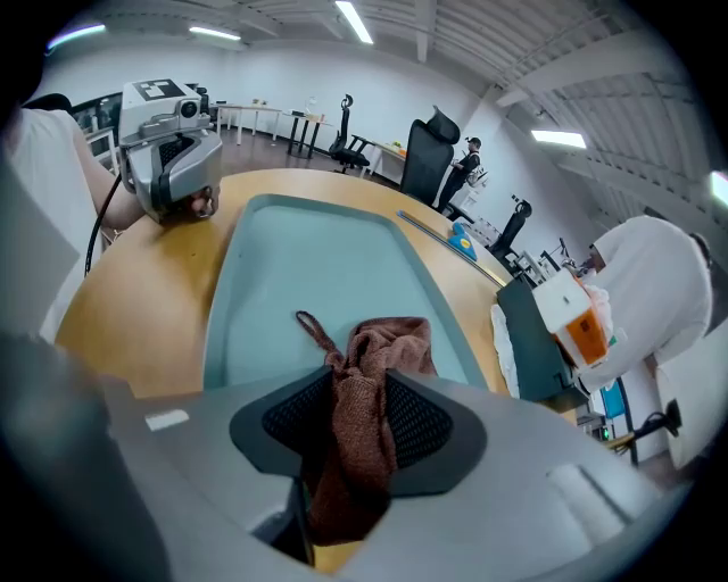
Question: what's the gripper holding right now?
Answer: it's gripping a brown cloth with a small hanging loop.

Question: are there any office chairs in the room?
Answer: yes, there are black office chairs in the background.

Question: How far away does the tray at [307, 262] sit from the point where this was shot? No need to be exact.
Answer: ~184 millimeters.

Question: In terms of distance to the camera, which is greater: the spot at [303, 155] or the cloth at [371, 385]?
Answer: The spot at [303, 155].

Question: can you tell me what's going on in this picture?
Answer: a gripper holds a brown cloth at the edge of a pale green tray on a wooden table, with another gripper device on the left and people, desks and chairs around the room.

Question: The cloth at [371, 385] is how far from the spot at [266, 160]? No need to be exact.
Answer: ~3258 millimeters.

